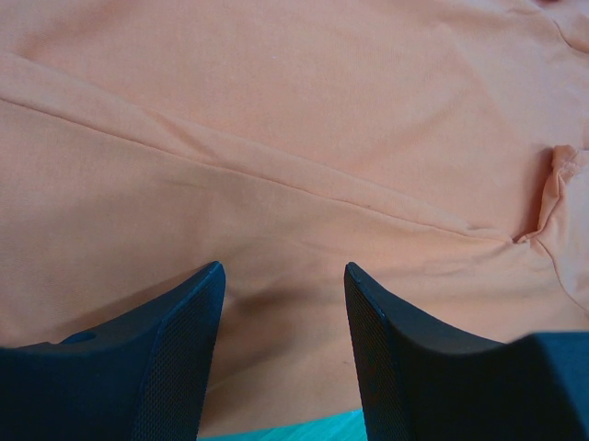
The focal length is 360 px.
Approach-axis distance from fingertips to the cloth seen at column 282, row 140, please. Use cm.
About 6.0 centimeters.
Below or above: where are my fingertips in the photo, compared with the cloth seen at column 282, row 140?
Below.
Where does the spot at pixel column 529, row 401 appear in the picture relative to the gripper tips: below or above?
Below.
